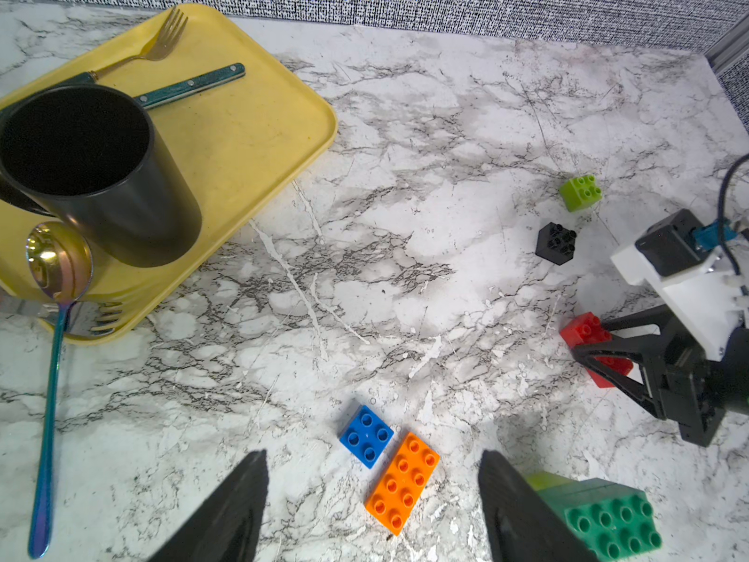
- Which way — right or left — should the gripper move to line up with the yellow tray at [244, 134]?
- Left
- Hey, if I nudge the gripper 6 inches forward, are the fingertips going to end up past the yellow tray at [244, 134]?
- No
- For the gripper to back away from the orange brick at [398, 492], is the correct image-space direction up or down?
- Up
